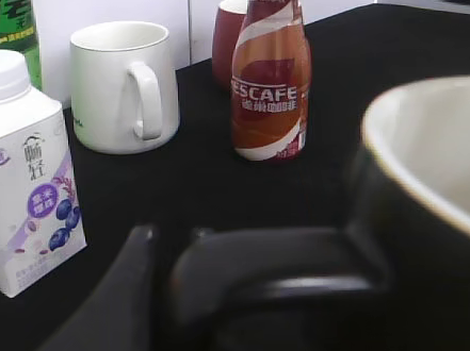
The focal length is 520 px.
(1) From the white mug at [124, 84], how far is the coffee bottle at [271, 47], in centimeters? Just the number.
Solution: 10.9
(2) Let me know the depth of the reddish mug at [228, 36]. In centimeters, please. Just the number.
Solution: 48.5
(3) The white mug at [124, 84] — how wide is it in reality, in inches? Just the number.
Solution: 3.3
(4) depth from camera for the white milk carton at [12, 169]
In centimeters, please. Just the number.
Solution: 25.1
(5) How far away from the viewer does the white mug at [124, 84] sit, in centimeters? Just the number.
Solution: 38.4
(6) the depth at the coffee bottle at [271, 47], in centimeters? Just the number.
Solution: 34.9
